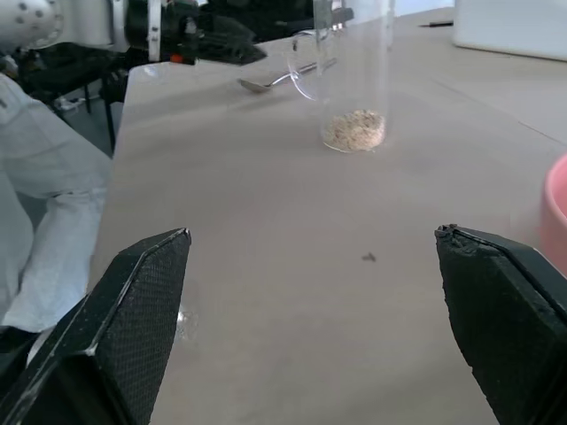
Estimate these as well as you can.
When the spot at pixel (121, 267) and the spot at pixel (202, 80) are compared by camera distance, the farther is the spot at pixel (202, 80).
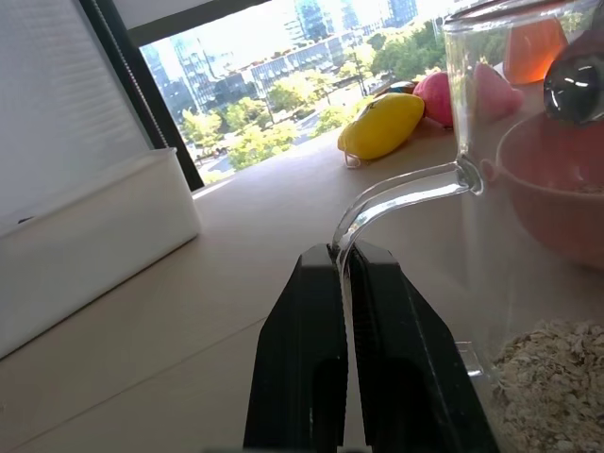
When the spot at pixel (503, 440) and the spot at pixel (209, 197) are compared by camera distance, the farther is the spot at pixel (209, 197).
